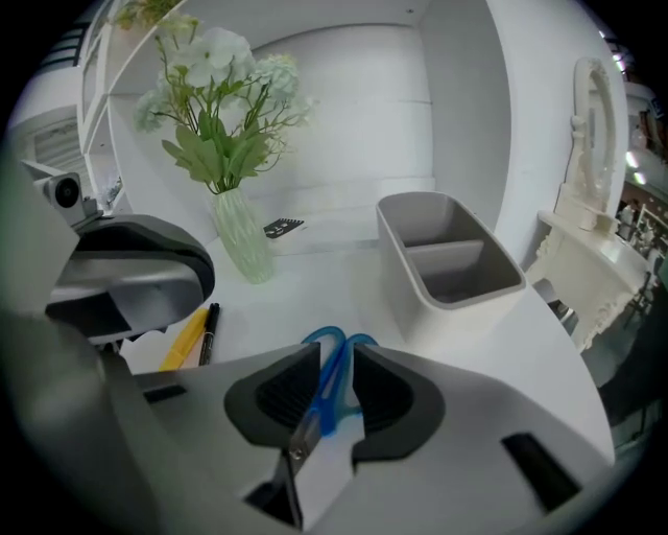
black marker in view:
true
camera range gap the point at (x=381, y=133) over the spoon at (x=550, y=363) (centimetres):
not in this picture
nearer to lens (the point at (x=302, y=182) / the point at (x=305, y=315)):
point at (x=305, y=315)
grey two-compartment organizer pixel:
(x=448, y=257)
